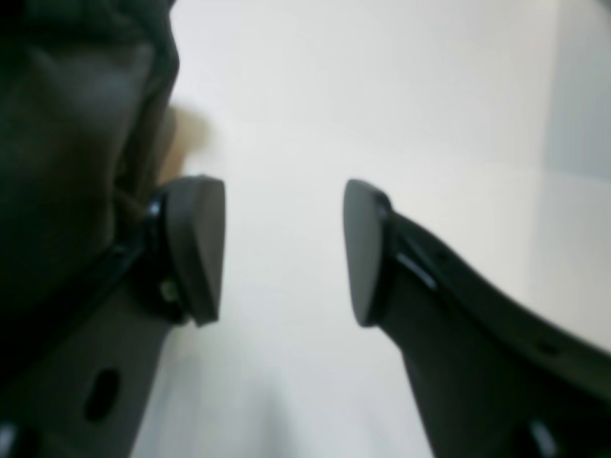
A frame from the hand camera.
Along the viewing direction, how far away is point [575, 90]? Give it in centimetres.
The camera is 34.5 centimeters from point [575, 90].
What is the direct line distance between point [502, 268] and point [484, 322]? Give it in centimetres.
Around 22.8 centimeters.
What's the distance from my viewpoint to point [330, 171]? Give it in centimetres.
It's roughly 24.1 centimeters from the lens.
